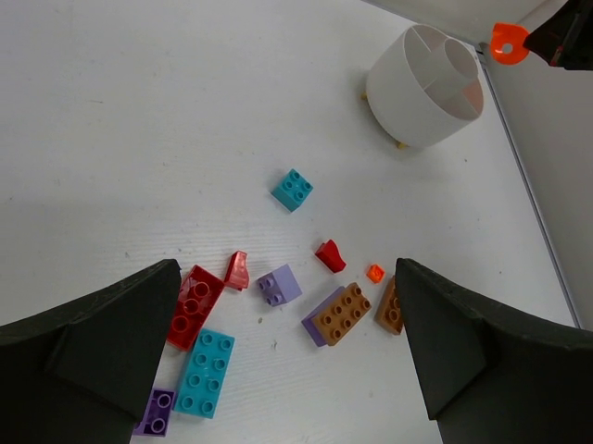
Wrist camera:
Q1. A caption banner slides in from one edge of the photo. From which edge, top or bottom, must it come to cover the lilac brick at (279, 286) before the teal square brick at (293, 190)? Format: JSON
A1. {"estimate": "bottom"}

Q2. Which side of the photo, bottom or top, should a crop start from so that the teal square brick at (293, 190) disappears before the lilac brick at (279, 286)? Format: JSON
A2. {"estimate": "top"}

